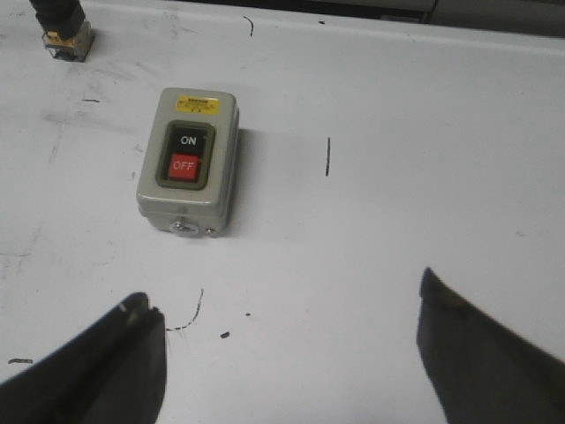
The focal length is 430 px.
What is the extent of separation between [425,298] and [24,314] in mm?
283

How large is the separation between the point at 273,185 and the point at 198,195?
80 millimetres

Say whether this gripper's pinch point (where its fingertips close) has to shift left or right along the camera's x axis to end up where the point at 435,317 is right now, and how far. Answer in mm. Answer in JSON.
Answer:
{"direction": "right", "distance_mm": 34}

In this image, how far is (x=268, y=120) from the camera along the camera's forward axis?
1.234ft

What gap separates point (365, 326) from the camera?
0.985 feet

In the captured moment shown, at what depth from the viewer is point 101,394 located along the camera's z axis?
3.27 inches

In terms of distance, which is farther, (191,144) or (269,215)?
(269,215)

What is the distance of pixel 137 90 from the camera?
38.4cm

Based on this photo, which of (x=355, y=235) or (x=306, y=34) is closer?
(x=355, y=235)

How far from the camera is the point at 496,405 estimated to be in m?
0.078

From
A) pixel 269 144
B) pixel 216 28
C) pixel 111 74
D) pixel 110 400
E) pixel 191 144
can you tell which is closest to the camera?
pixel 110 400

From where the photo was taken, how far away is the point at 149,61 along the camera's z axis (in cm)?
40.0

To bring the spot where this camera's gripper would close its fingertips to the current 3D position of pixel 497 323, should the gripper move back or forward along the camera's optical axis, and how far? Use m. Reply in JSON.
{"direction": "back", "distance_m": 0.025}

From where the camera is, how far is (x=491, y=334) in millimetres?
85

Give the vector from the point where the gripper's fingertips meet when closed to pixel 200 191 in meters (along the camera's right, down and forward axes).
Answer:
(-0.055, -0.039, 0.168)

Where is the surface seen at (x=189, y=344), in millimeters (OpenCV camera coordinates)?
(-60, 95, 290)

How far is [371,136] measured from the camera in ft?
1.225

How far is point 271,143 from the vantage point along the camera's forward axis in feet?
1.198

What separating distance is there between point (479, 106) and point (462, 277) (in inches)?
6.52

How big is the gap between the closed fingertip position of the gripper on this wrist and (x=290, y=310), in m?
0.192

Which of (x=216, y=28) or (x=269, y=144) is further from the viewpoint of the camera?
(x=216, y=28)

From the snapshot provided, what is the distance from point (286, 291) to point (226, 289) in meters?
0.043

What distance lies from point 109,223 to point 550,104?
394mm

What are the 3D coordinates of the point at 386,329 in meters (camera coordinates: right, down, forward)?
(0.073, 0.088, 0.300)

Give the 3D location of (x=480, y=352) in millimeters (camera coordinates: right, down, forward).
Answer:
(38, 29, 83)

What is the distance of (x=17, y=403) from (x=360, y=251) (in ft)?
0.908

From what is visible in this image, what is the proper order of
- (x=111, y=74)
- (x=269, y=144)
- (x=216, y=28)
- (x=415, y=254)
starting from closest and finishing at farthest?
(x=415, y=254)
(x=269, y=144)
(x=111, y=74)
(x=216, y=28)
